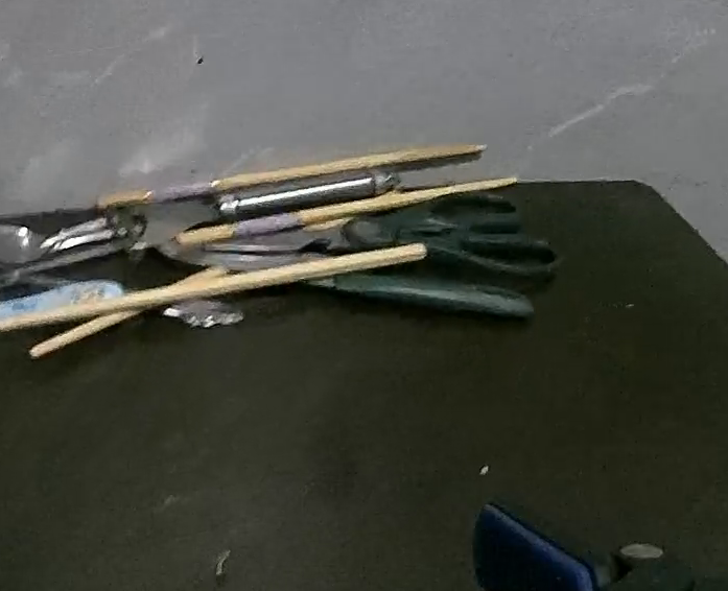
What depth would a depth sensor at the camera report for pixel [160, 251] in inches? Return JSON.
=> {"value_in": 15.1}
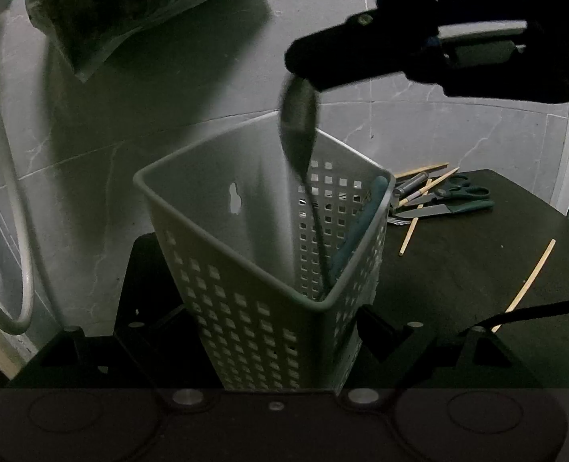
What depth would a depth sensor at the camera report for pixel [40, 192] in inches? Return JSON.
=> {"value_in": 11.4}
